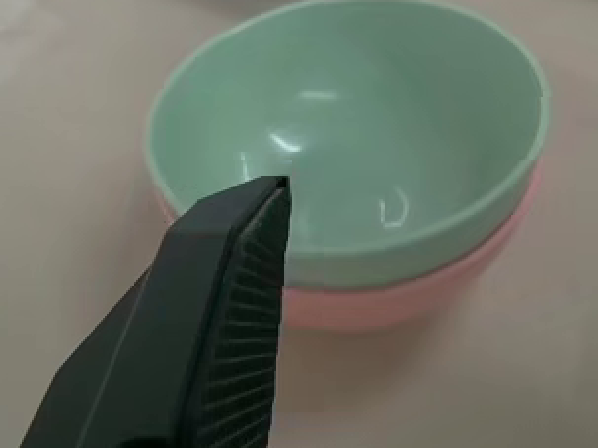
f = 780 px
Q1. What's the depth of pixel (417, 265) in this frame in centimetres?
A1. around 22.9cm

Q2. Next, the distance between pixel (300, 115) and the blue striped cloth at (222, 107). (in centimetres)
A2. not in the image

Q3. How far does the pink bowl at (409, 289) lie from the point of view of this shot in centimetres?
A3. around 23.9cm

